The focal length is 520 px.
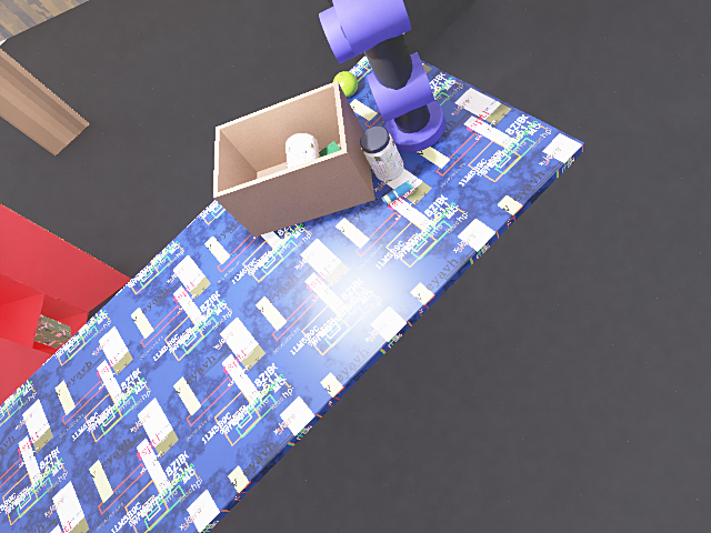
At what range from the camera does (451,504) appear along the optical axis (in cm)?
163.3

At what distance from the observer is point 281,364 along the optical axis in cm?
103.8

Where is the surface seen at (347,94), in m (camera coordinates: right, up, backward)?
(-0.021, 0.425, -1.276)

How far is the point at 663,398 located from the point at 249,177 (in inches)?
53.94

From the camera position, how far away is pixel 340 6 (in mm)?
883

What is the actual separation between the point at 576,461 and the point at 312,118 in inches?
49.87

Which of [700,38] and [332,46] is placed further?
[700,38]

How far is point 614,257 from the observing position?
1.787 metres

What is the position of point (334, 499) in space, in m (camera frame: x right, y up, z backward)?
(-0.071, -0.799, -1.768)

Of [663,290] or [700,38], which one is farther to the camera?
[700,38]

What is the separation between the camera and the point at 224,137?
3.857ft

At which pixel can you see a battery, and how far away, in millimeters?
(397,192), 1097 millimeters

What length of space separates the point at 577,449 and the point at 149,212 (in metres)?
2.301

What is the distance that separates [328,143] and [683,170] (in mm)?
1370

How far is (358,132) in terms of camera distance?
1153mm

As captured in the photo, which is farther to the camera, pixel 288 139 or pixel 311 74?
pixel 311 74

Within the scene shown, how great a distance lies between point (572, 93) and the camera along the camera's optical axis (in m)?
2.137

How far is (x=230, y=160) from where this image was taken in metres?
1.171

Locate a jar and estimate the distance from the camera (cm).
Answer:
(381, 153), 105.5 cm
